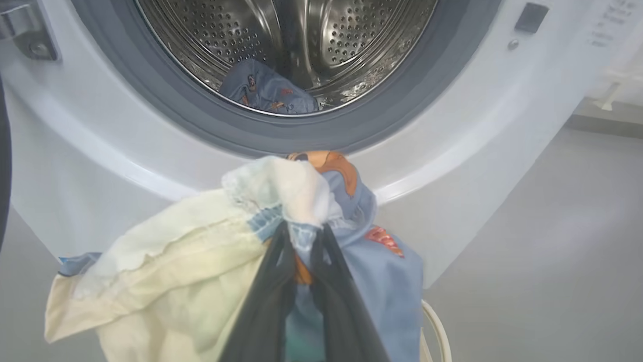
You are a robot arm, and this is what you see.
From where the picture was taken, the spot at (94, 38) is about 21.7 cm away.
The z-distance from the camera to the spot at (15, 143) is 24.2 cm.
From the viewpoint of this photo, the spot at (372, 108) is 30.7 cm away.
Along the camera's viewing axis, the spot at (462, 318) is 52.5 cm out.
Measured point to point, the spot at (15, 143) and the spot at (115, 189) are 9.2 cm apart.
The spot at (560, 72) has a depth from the camera of 26.5 cm.
